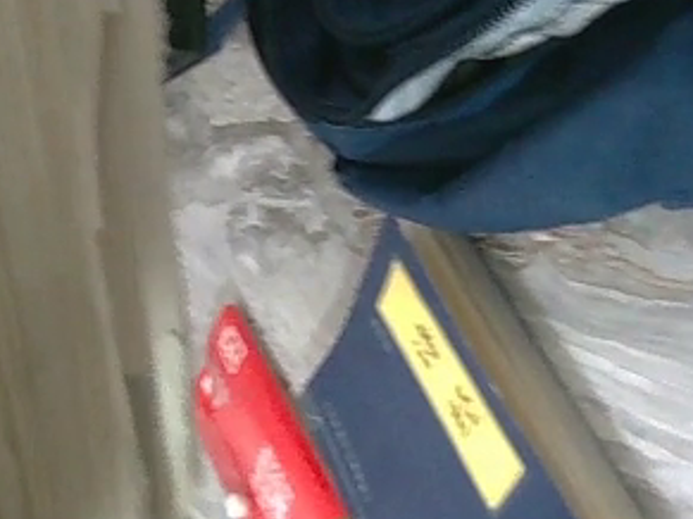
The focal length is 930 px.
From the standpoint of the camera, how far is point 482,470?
0.335m

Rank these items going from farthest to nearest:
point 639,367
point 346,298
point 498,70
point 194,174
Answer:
point 194,174 → point 346,298 → point 639,367 → point 498,70

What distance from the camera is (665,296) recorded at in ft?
0.962

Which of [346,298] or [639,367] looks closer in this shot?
[639,367]

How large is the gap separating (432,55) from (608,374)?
0.127m

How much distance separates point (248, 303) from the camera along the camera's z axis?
0.512 metres

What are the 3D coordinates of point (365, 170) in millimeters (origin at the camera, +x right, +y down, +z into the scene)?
(6, -30, 314)

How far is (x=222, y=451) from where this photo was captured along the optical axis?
517mm

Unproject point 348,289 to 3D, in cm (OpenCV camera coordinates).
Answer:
(0.0, 1.3, 43.3)

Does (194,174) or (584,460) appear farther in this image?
(194,174)

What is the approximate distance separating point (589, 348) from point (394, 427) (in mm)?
97

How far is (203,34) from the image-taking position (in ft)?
1.836

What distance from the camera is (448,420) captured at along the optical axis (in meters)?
0.349

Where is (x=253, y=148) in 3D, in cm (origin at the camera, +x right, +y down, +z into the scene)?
(-5.2, -6.1, 51.0)

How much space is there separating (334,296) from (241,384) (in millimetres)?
90

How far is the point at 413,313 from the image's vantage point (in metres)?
0.359

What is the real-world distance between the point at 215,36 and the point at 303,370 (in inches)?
8.49

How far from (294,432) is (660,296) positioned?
0.219m

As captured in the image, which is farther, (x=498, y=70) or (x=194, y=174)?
(x=194, y=174)

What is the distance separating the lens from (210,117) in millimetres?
557

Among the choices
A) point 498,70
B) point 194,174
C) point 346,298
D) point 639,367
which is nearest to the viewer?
point 498,70

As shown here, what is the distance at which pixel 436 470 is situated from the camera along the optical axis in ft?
1.181

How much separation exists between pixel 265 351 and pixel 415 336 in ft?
0.505
